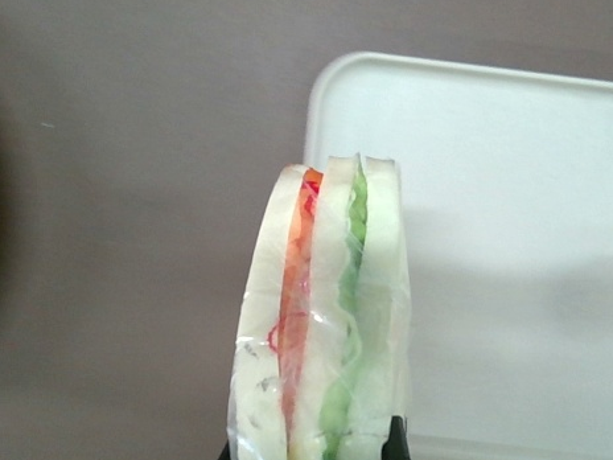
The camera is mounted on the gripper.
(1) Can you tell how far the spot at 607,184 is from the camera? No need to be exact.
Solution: About 31cm.
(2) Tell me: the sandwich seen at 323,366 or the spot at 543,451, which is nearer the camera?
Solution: Closer: the sandwich seen at 323,366
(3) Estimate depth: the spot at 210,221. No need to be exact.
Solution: About 35cm from the camera.
